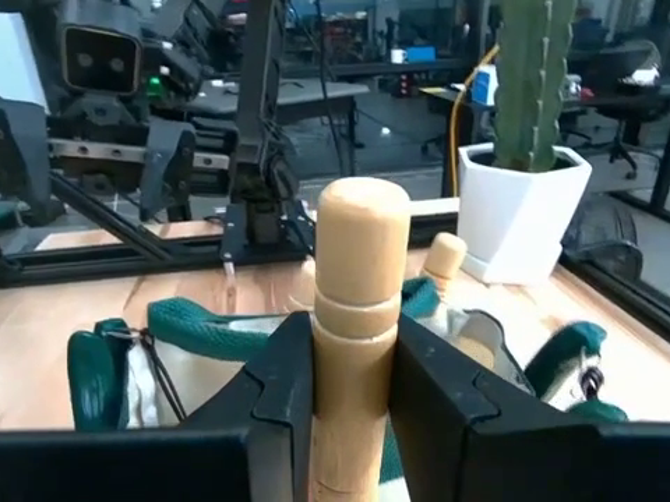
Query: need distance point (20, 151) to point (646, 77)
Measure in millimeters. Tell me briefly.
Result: Straight-line distance, point (20, 151) to point (646, 77): 3057mm.
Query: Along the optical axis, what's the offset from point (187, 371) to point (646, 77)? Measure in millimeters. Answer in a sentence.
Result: The front-to-back separation from point (187, 371) back to point (646, 77) is 2355mm.
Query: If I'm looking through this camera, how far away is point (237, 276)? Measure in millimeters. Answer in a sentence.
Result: The camera sees point (237, 276) at a depth of 573mm.
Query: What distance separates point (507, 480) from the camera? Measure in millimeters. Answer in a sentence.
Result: From the lens, point (507, 480) is about 51mm away.
